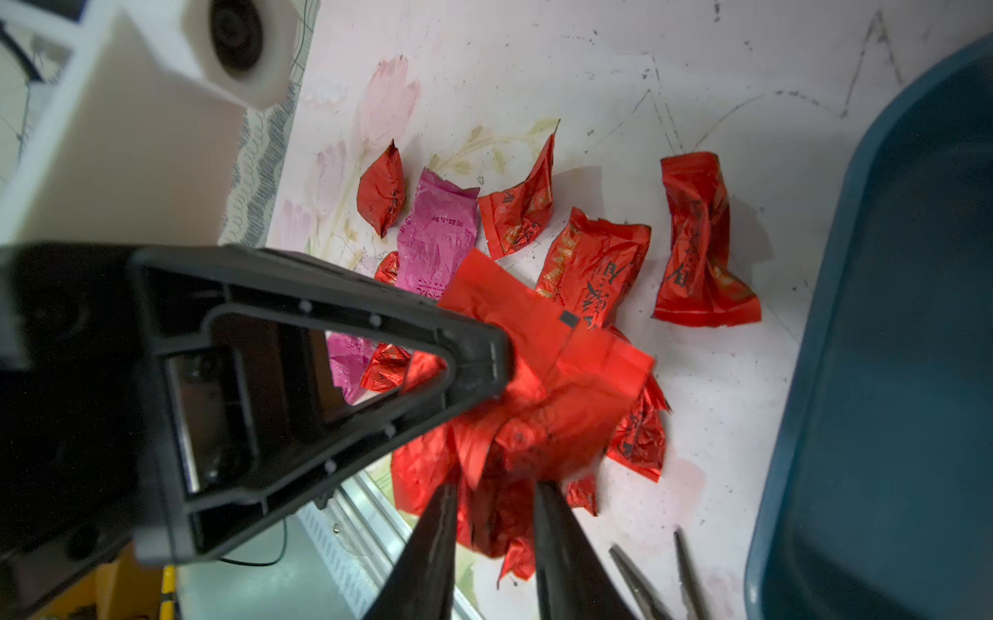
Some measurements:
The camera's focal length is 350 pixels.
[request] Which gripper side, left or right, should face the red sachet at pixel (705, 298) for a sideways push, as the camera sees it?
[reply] right
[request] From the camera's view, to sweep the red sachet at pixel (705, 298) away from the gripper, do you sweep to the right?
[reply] yes
